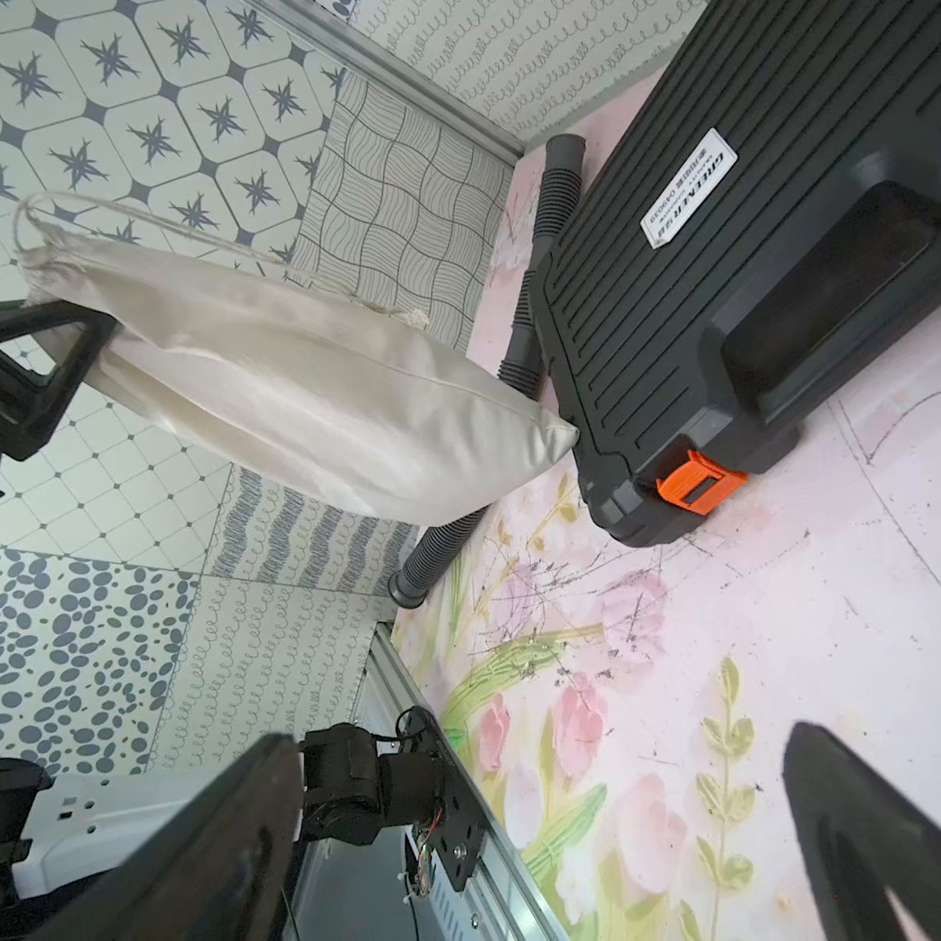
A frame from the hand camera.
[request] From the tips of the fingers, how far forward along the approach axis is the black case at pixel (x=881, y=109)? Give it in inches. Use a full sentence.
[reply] Along where the gripper points, the separation between its tips and the black case at pixel (x=881, y=109) is 8.9 inches.
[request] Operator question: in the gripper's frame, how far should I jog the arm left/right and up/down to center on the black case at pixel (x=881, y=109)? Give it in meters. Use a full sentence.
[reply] To line the gripper up with the black case at pixel (x=881, y=109) in its own frame, it should move 0.159 meters right and 0.115 meters up.
